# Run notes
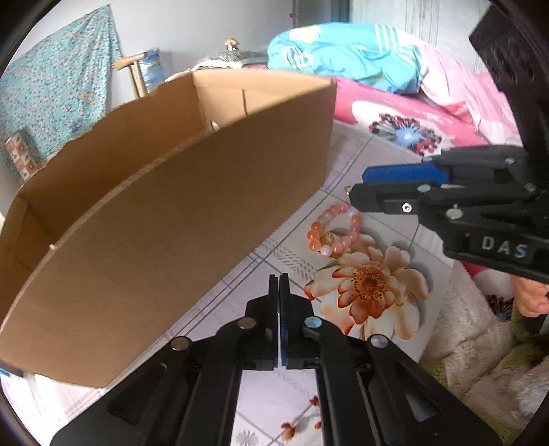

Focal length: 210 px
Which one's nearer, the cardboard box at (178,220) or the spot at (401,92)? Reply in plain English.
The cardboard box at (178,220) is closer to the camera.

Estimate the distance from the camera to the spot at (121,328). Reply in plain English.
About 8.9 cm from the camera.

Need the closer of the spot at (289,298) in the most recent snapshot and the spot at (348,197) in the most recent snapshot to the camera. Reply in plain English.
Looks like the spot at (289,298) in the most recent snapshot.

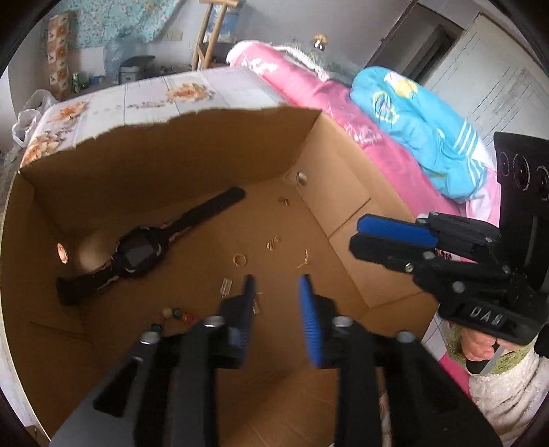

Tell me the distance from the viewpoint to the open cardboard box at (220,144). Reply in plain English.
Its depth is about 17.0 cm.

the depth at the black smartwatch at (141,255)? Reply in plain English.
Around 16.1 cm.

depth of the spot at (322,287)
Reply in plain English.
The depth is 22.2 cm.

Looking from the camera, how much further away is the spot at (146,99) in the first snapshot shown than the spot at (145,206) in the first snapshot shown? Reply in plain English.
My estimate is 12.0 cm.

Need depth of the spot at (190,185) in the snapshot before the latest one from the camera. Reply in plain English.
Somewhere near 8.4 cm.

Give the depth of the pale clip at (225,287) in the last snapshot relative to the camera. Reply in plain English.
Looks like 18.6 cm.

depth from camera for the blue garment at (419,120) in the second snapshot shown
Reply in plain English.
Depth: 44.2 cm.

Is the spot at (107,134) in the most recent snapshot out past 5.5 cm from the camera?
Yes.

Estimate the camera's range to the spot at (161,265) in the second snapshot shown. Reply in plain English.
It's roughly 17.3 cm from the lens.

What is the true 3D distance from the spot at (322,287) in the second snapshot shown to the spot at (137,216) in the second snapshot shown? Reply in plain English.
Close to 20.9 cm.

